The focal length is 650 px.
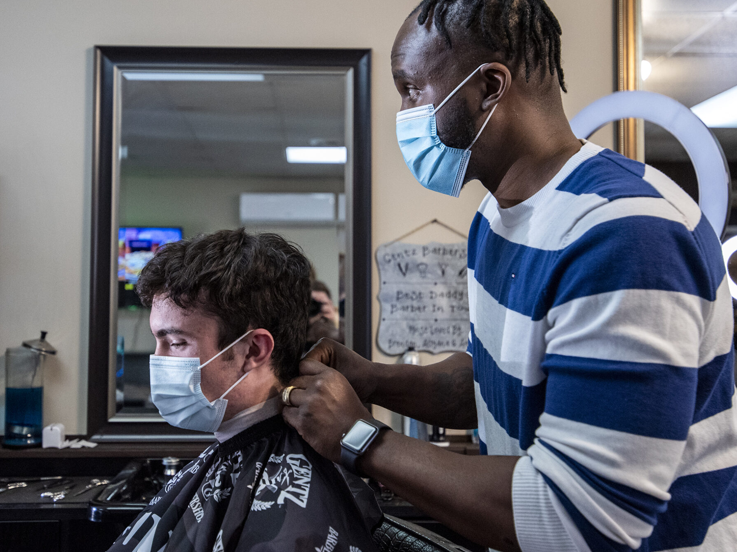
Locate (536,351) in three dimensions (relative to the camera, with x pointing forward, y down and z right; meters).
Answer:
(0.89, 0.10, 0.23)

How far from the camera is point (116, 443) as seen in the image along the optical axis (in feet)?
7.72

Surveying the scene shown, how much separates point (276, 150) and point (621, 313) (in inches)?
74.4

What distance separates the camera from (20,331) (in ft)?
7.98

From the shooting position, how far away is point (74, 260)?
8.04ft

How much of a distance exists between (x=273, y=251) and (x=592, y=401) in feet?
2.45

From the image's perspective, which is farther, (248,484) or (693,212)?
(248,484)

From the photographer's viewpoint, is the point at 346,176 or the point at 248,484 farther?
the point at 346,176

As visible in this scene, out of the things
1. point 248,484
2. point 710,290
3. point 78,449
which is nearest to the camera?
point 710,290

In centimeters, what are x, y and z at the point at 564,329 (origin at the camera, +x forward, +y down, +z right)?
(80, 7, 24)

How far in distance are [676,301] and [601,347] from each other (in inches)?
4.1

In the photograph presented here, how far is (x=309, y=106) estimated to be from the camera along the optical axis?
2475 mm

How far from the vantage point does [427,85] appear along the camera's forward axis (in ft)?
3.56

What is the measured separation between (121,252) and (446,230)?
1.20 meters

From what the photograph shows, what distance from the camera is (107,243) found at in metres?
2.40

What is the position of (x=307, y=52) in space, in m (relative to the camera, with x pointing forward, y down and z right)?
(2.46, -0.83, -0.23)

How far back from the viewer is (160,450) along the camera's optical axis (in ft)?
7.45

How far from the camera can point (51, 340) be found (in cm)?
244

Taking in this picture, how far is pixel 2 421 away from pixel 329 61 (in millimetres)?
1796

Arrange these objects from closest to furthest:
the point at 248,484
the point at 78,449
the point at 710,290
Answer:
the point at 710,290 < the point at 248,484 < the point at 78,449

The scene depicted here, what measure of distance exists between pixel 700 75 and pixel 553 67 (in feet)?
5.61

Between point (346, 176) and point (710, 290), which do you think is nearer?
point (710, 290)

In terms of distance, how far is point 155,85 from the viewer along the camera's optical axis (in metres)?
2.47
